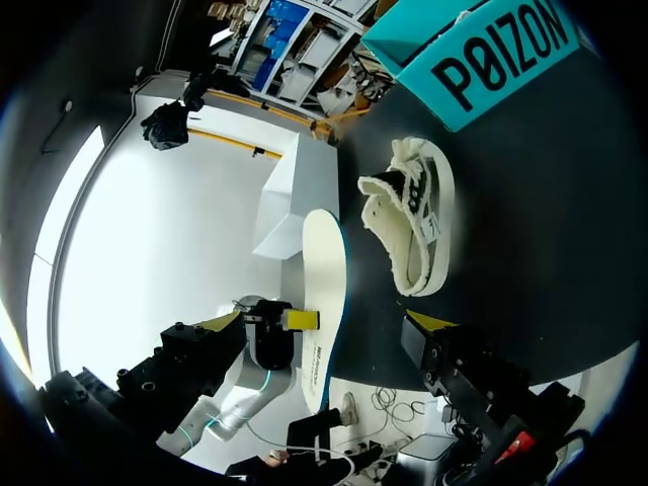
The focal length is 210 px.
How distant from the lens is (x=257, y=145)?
6.266 feet

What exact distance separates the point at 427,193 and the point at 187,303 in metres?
1.63

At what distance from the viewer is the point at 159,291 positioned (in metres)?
1.19

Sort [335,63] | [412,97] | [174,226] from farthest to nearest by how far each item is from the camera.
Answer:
[335,63] > [174,226] > [412,97]

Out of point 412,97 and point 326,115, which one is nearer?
point 412,97

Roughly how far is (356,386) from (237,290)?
1174mm

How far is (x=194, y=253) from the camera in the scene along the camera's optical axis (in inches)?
55.76

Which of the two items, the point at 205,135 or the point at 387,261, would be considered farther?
the point at 205,135

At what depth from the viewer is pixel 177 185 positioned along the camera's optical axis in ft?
4.73

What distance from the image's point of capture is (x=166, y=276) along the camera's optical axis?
125.3 centimetres

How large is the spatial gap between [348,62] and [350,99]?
47.0cm

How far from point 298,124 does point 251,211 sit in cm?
117.4

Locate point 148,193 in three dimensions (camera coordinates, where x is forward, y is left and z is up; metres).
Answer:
(1.289, 1.470, 0.388)

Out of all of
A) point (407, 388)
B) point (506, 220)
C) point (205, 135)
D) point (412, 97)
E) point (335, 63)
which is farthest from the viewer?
point (335, 63)

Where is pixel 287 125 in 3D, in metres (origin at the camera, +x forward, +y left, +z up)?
(2.089, 0.426, 1.274)

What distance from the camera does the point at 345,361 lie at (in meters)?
0.42

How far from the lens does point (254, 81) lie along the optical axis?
5.726ft

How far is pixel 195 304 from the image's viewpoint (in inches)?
52.07

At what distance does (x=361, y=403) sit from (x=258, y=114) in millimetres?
2795

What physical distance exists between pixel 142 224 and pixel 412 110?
184.4cm

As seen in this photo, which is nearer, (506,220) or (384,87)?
(506,220)

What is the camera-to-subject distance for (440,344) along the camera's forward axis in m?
0.07

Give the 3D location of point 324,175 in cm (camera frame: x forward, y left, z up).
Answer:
(58.5, 0.4, 18.3)
